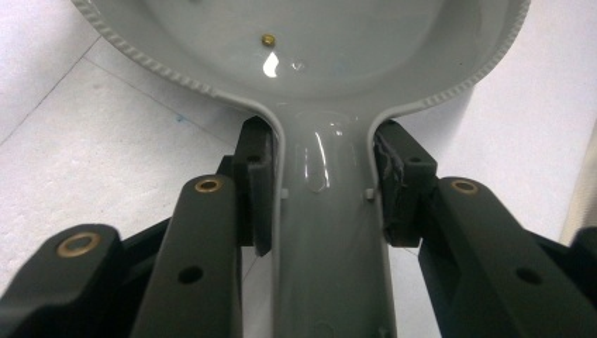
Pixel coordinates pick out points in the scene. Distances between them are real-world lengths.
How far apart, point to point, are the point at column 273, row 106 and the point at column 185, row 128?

Approximately 0.038 m

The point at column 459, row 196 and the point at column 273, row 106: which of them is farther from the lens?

The point at column 273, row 106

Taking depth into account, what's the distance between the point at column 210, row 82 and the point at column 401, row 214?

Approximately 0.066 m

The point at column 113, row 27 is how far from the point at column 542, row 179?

Approximately 0.170 m

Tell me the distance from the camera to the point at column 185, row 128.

Approximately 0.114 m

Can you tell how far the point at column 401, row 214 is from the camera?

Approximately 0.078 m

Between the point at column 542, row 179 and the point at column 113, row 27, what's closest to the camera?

The point at column 113, row 27

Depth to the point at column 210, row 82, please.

Approximately 0.090 m

